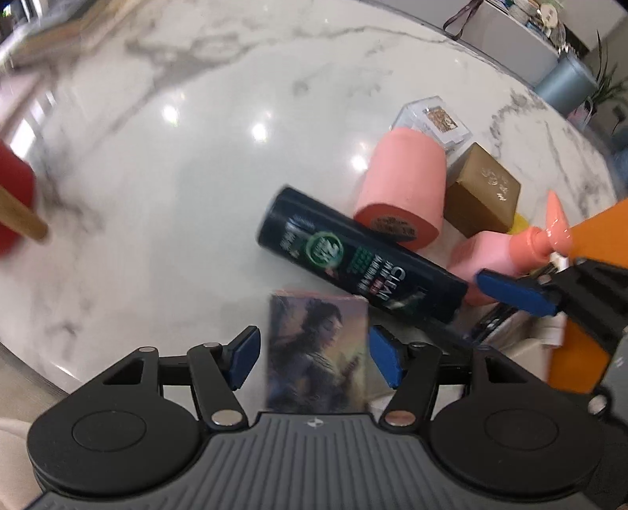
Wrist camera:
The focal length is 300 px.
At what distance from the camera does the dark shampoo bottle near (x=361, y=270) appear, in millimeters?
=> The dark shampoo bottle near (x=361, y=270) sits about 167 mm away.
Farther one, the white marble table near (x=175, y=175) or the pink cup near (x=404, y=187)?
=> the white marble table
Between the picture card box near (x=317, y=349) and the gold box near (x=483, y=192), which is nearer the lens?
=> The picture card box is nearer.
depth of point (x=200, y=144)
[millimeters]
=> 206 mm.
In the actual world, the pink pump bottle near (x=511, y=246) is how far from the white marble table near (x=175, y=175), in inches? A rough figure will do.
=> Roughly 9 in.
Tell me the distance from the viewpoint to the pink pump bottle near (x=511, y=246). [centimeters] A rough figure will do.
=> Roughly 15 cm from the viewpoint.
